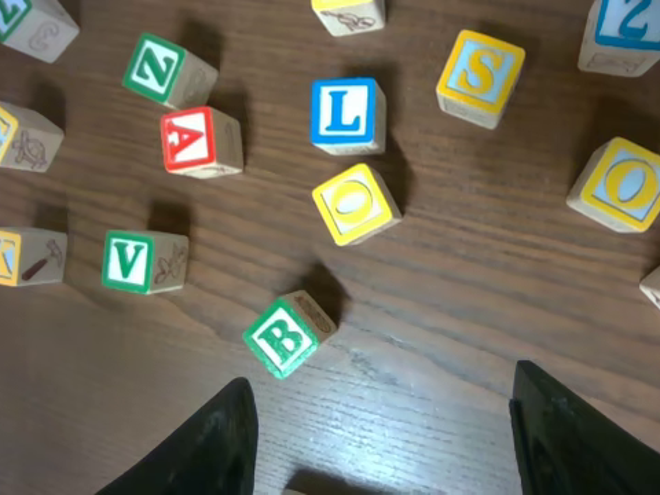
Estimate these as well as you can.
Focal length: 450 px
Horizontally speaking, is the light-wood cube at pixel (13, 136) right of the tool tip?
No
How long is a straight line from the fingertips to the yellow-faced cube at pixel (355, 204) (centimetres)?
About 12.4 cm from the yellow-faced cube at pixel (355, 204).
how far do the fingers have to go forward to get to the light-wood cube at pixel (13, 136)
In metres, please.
0.179 m from the fingertips.
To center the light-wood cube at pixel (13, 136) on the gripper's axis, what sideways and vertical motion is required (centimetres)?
The alignment correction needed for the light-wood cube at pixel (13, 136) in the gripper's own frame is 20.3 cm to the left and 2.3 cm up.
